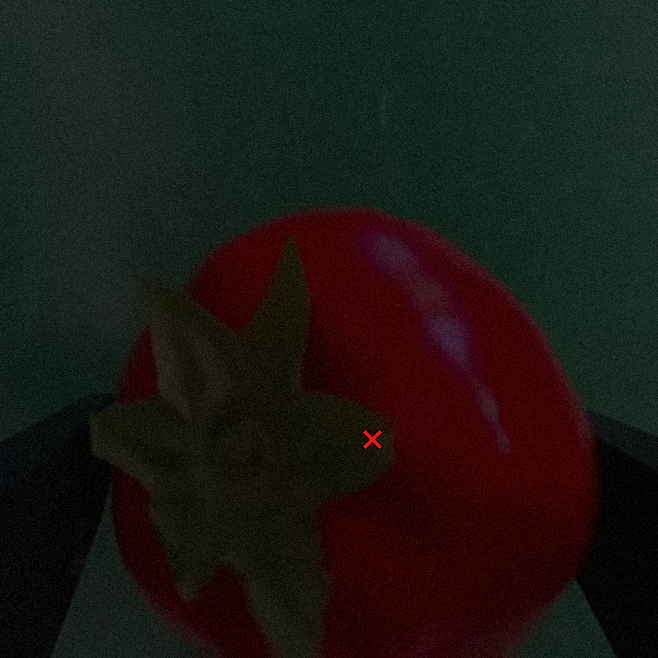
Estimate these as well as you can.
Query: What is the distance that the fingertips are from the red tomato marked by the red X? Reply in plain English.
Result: approx 43 millimetres
